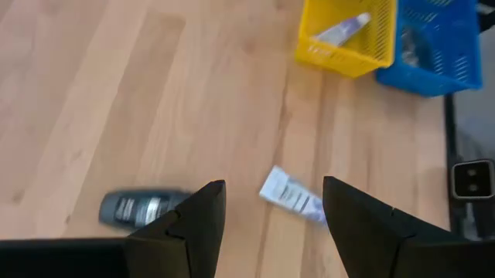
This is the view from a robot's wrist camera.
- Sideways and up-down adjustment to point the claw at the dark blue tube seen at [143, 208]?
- It needs 4.1 in left and 2.9 in down.
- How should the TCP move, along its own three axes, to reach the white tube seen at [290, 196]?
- Move 1.3 in right, 3.5 in down and 5.2 in forward.
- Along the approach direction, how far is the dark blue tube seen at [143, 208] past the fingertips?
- Around 3.5 in forward.
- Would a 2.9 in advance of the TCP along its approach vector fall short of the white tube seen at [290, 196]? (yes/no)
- yes
